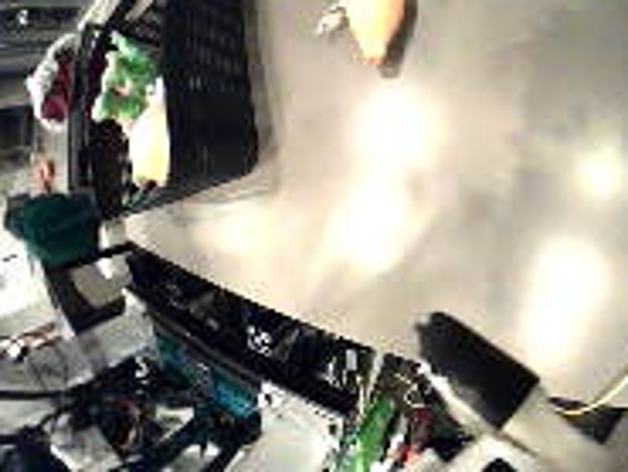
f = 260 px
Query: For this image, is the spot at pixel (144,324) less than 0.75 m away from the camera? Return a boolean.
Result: true
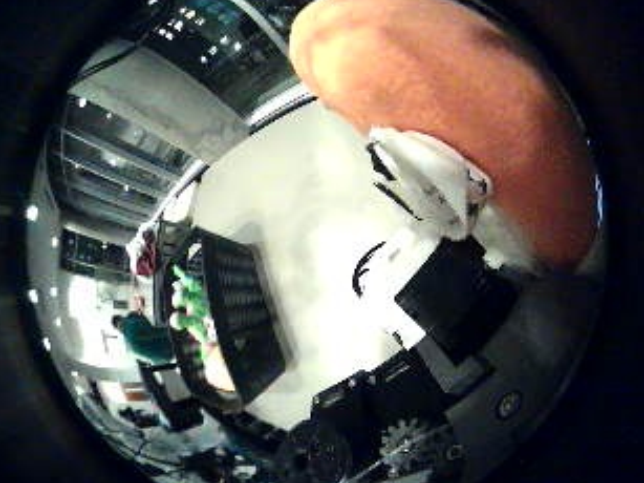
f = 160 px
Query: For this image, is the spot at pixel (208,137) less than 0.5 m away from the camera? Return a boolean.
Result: false
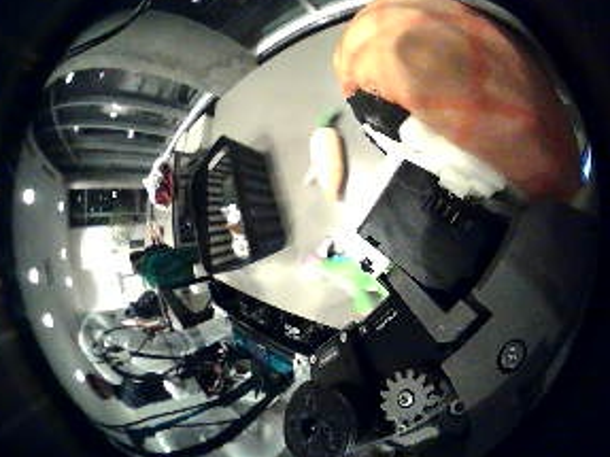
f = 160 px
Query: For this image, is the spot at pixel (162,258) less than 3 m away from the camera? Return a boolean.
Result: true
